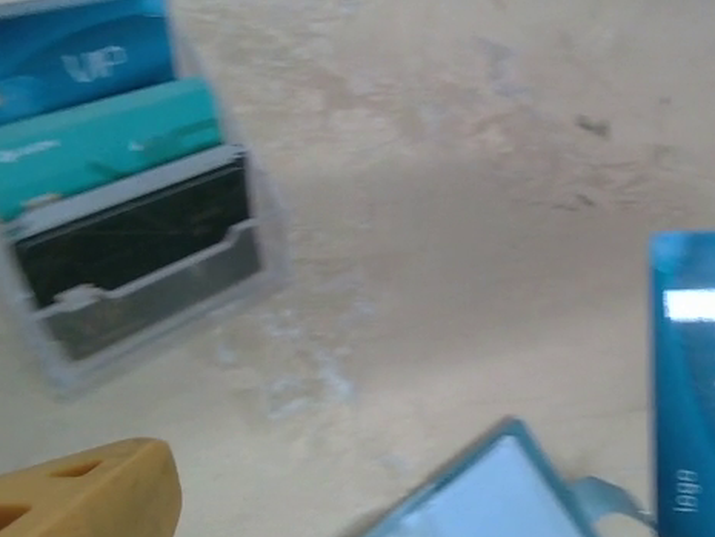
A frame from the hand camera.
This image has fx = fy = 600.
Q: How should the gripper move laterally to back off from the stand at [157, 311]: to the right or to the left?
A: right
Q: do the fingertips overshoot the stand at [157, 311] when the gripper goes 200 millimetres forward?
A: Yes
